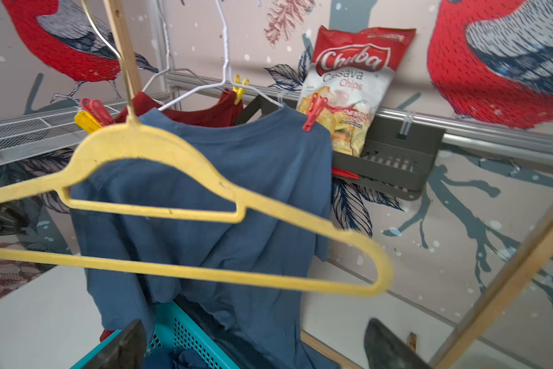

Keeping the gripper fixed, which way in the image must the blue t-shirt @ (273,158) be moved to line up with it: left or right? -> Left
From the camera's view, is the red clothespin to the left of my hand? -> No
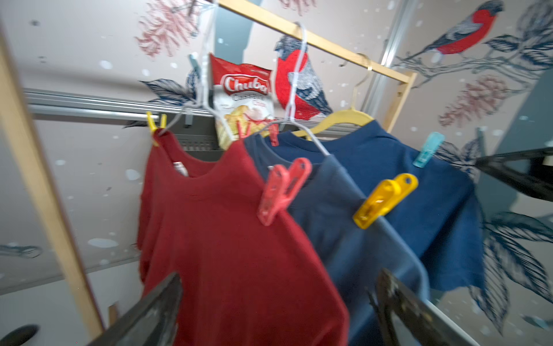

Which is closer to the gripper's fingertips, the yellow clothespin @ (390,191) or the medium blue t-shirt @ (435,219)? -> The yellow clothespin
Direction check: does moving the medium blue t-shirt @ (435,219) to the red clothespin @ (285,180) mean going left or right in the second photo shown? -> Left
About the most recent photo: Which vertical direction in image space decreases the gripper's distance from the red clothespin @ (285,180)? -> Up
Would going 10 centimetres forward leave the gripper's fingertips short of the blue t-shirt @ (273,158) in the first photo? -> Yes
